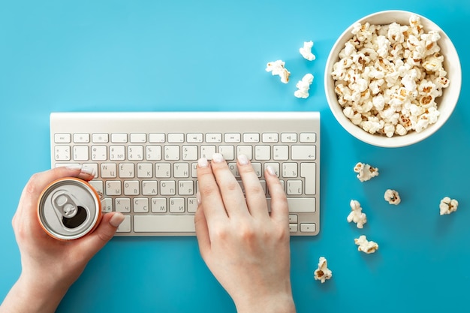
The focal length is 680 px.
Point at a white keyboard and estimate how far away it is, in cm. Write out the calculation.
Position in the image: (174, 152)
Endpoints: (52, 157), (318, 164)
Size in pixels = √((318 - 52)² + (164 - 157)²) = 266 px
Real size ≈ 28.4 cm
Depth = focal length × real size / size in pixels = 680 × 28.4 / 266 = 72.6 cm
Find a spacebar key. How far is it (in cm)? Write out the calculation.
Position in the image: (164, 224)
Endpoints: (134, 224), (194, 224)
Size in pixels = 194 - 134 = 60 px
Real size ≈ 6.5 cm
Depth = focal length × real size / size in pixels = 680 × 6.5 / 60 = 73.7 cm
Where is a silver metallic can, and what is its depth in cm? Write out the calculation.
Position in the image: (69, 209)
Endpoints: (38, 218), (100, 199)
Size in pixels = √((100 - 38)² + (218 - 199)²) = 65 px
Real size ≈ 6.3 cm
Depth = focal length × real size / size in pixels = 680 × 6.3 / 65 = 65.9 cm
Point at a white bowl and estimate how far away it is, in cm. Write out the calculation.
Position in the image: (441, 100)
Endpoints: (330, 108), (458, 57)
Size in pixels = √((458 - 330)² + (108 - 57)²) = 138 px
Real size ≈ 13.9 cm
Depth = focal length × real size / size in pixels = 680 × 13.9 / 138 = 68.5 cm
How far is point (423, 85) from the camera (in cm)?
69.5
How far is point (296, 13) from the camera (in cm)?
74.8
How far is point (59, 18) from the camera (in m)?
0.75
